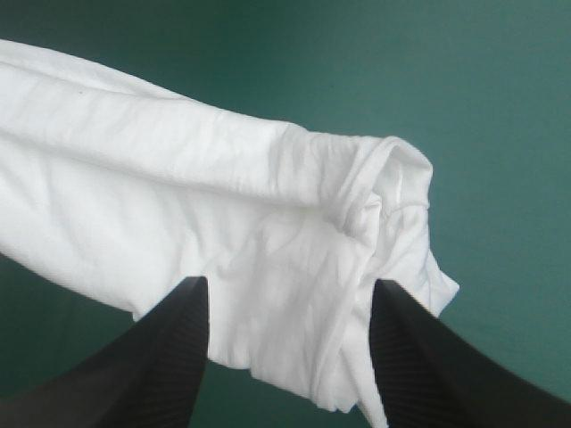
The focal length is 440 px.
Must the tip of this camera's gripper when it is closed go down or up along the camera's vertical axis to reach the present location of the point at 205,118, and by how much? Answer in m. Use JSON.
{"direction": "up", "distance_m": 0.075}

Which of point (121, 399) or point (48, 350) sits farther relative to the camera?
point (48, 350)

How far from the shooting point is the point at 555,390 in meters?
0.231

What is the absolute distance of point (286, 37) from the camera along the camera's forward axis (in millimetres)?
257

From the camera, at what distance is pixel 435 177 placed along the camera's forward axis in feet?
0.796

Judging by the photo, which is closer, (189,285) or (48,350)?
(189,285)

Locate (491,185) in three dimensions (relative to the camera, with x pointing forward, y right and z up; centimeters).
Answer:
(23.8, 11.1, 0.5)

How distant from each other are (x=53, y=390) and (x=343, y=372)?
180mm

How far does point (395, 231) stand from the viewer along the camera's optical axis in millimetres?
212

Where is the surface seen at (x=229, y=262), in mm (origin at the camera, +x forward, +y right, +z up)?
(257, -32, -40)

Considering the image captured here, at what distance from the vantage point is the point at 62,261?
0.265 meters

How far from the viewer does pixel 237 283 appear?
255 millimetres

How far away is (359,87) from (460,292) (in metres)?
0.125

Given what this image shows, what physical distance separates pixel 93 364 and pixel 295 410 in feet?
0.665

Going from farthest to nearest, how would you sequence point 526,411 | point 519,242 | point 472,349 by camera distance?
point 519,242 → point 472,349 → point 526,411

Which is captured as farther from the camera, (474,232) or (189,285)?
(474,232)

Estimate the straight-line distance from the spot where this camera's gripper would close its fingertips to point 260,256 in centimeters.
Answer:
12.8

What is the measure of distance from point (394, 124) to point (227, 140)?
9.4 centimetres

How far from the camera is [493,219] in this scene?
23.7 cm

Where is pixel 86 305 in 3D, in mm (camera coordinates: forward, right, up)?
(274, -122, -69)

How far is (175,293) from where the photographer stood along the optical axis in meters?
0.106

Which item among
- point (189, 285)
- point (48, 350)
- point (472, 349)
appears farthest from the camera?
point (48, 350)

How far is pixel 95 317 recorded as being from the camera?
0.273 metres

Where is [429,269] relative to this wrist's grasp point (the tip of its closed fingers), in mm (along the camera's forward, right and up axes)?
(96, 70, -5)

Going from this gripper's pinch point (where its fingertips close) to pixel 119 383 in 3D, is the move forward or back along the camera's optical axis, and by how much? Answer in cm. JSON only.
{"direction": "back", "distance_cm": 5.2}

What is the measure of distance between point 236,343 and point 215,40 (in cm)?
17.9

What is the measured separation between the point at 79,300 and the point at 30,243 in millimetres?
45
